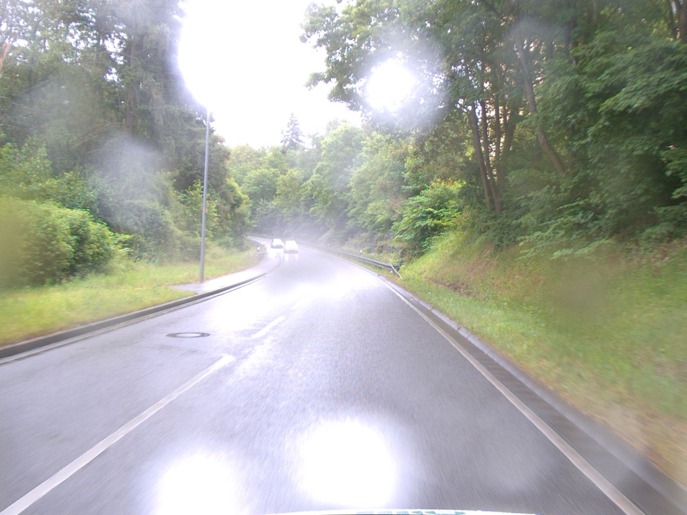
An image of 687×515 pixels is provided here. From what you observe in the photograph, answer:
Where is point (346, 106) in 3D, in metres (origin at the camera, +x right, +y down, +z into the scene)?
(0.13, -6.76, 32.44)

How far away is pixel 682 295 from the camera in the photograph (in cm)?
1250

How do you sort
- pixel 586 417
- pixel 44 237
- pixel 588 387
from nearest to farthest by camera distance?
1. pixel 586 417
2. pixel 588 387
3. pixel 44 237

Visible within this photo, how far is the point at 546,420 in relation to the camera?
21.0 feet

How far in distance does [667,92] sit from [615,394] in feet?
32.9

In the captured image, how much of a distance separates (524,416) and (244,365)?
426 centimetres

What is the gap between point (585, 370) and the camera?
319 inches

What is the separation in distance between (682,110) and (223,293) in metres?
15.9

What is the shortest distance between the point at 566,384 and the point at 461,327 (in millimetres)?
6429

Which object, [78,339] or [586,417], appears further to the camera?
[78,339]

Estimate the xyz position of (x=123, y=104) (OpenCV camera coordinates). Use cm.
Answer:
(-1372, -912, 4396)

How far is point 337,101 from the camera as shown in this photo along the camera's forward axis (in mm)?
32082

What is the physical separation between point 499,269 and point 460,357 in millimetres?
16043

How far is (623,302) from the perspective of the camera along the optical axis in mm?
14020

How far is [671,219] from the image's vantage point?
54.2ft

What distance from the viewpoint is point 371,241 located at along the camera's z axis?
71.7 m

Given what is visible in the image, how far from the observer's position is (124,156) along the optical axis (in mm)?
53195

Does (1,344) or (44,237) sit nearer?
(1,344)

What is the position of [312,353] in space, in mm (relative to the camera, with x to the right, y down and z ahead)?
(-471, 1400, 10632)

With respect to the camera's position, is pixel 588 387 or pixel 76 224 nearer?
pixel 588 387

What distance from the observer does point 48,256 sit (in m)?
22.5

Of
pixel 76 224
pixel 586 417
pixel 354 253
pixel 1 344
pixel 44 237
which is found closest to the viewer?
pixel 586 417

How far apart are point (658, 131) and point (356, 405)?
12.1 metres
